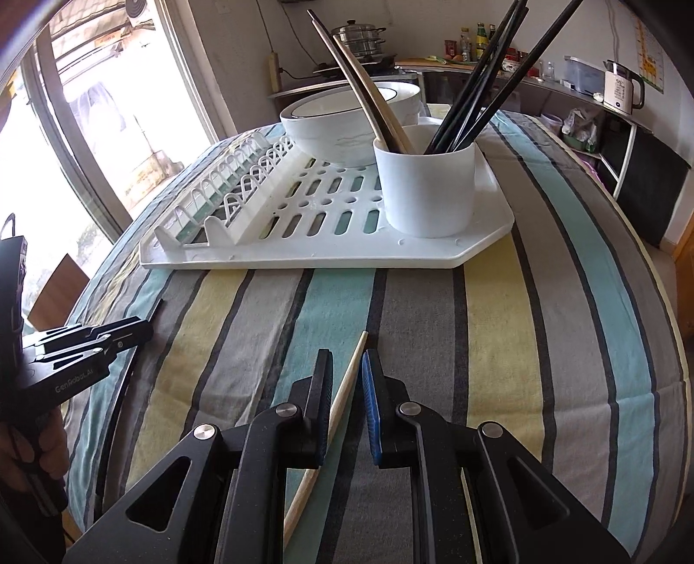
> depth check: the point at column 503, row 410 vs the point at column 368, row 77, which is farther
The point at column 368, row 77.
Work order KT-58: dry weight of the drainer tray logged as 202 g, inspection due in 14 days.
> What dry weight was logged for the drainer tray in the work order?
The logged dry weight was 202 g.
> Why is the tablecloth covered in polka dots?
It has stripes, not polka dots.
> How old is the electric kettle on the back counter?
Can't tell from the photo.
> I'd like to know how much farther the white bowl located at column 342, row 126 is than the white utensil cup located at column 427, row 186 from where the camera is.
~5.8 cm.
> am i right that the pale wooden chopstick located at column 347, row 382 is further from camera than the white dish rack located at column 303, row 256
Write 1 for yes and 0 for no.
0
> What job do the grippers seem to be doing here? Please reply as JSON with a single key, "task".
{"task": "picking up chopsticks from the table and putting them in the holder"}
